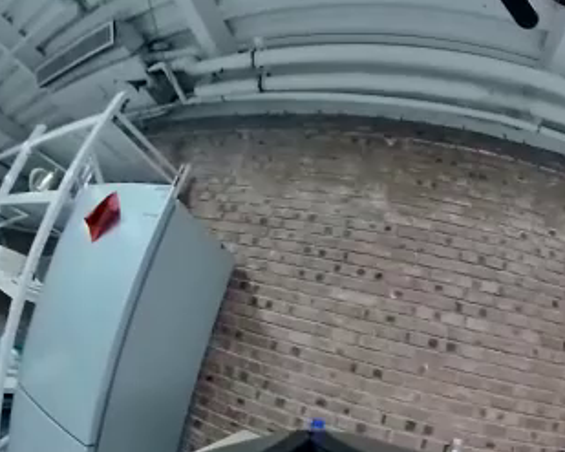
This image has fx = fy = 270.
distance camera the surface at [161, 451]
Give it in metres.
around 0.84 m
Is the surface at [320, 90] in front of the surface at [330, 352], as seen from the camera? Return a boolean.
false
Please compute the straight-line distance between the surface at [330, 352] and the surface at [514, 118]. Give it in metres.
around 1.56 m
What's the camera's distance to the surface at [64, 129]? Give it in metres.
around 1.31 m
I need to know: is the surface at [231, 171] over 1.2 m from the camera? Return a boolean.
true
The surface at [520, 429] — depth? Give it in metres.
around 0.67 m
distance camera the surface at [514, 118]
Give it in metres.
around 1.23 m
